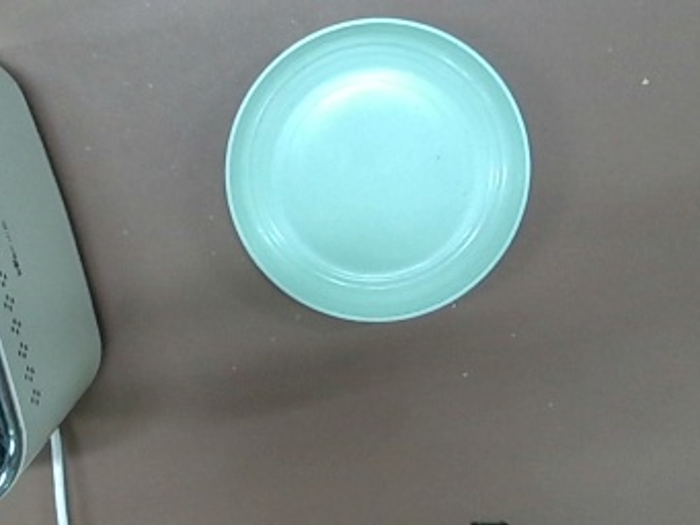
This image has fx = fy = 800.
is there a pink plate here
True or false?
false

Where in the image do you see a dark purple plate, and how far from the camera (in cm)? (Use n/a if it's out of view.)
n/a

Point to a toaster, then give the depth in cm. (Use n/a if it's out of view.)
(5, 251), 41 cm

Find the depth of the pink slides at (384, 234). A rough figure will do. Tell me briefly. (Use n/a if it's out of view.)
n/a

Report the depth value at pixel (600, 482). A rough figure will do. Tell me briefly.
It's about 60 cm away.

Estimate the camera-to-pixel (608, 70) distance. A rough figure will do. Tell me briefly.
Its depth is about 54 cm.

